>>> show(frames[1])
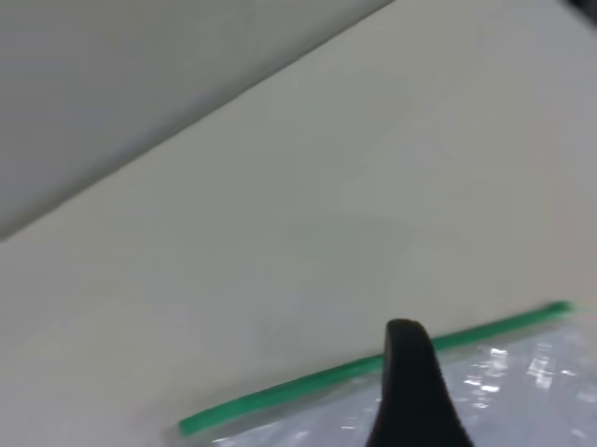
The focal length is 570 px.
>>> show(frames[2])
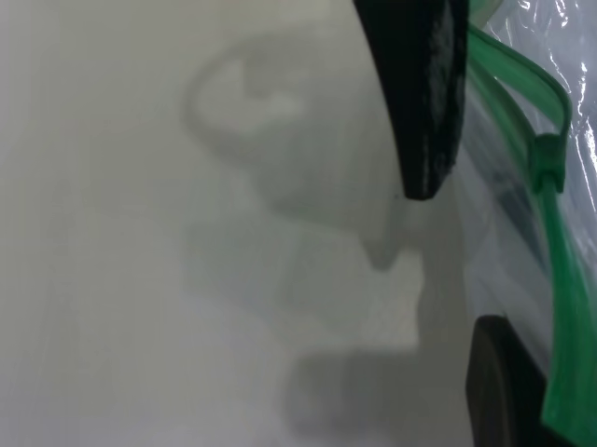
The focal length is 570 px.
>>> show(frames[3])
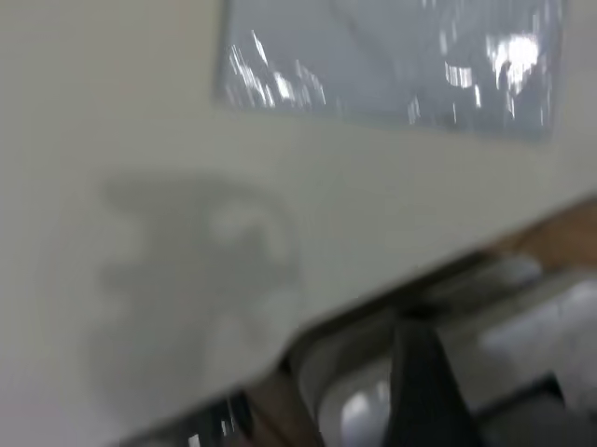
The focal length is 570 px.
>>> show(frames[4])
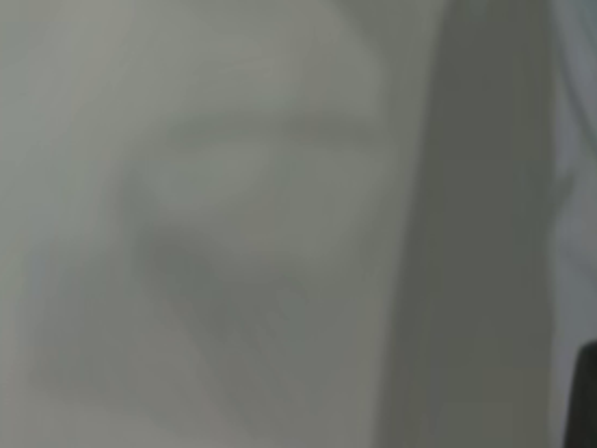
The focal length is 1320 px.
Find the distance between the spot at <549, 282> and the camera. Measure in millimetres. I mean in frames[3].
Its depth is about 973 mm.
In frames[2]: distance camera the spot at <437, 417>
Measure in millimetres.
Roughly 193 mm.
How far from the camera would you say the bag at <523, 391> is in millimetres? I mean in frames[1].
That's 381 mm.
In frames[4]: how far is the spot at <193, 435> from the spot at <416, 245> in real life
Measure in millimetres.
I'd say 59 mm.
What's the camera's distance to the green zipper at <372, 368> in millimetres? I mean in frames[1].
Depth: 389 mm.
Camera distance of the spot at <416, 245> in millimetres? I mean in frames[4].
That's 273 mm.
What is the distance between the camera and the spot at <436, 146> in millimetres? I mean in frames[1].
Close to 461 mm.
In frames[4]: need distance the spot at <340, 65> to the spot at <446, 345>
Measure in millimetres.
I get 66 mm.
